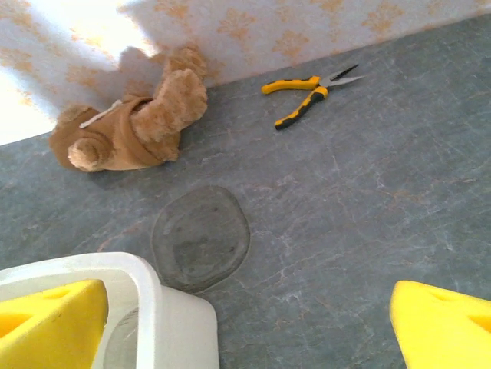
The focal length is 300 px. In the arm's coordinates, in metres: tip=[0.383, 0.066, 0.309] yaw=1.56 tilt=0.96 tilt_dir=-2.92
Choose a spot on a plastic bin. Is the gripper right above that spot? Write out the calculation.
Plastic bin: pixel (189, 324)
Going straight down, the gripper lands at: (329, 323)
Offset right in the image ≈ -0.130 m
Offset up in the image ≈ -0.002 m
Image right, in the arm's axes = (cos(yaw), sin(yaw)) = (cos(1.56), sin(1.56)) = (0.011, 1.000)
Image up, in the arm's axes = (-sin(yaw), cos(yaw)) = (-1.000, 0.011)
Move = offset right × image right + offset up × image up = -0.130 × (0.011, 1.000) + (-0.002) × (-1.000, 0.011) = (0.001, -0.130) m
New position = tip + move = (0.383, 0.066) + (0.001, -0.130) = (0.384, -0.064) m
Length of the move = √(0.001² + (-0.130)²) = 0.130 m
Lined up (within 0.02 m)? 0.130 ≥ 0.02, so no
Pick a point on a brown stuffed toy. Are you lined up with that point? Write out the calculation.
Brown stuffed toy: pixel (135, 134)
Going straight down, the gripper lands at: (329, 323)
Offset right in the image ≈ -0.238 m
Offset up in the image ≈ 0.247 m
Image right, in the arm's axes = (cos(yaw), sin(yaw)) = (cos(1.56), sin(1.56)) = (0.011, 1.000)
Image up, in the arm's axes = (-sin(yaw), cos(yaw)) = (-1.000, 0.011)
Move = offset right × image right + offset up × image up = -0.238 × (0.011, 1.000) + 0.247 × (-1.000, 0.011) = (-0.250, -0.235) m
New position = tip + move = (0.383, 0.066) + (-0.250, -0.235) = (0.133, -0.169) m
Length of the move = √((-0.250)² + (-0.235)²) = 0.343 m
Lined up (within 0.02 m)? 0.343 ≥ 0.02, so no
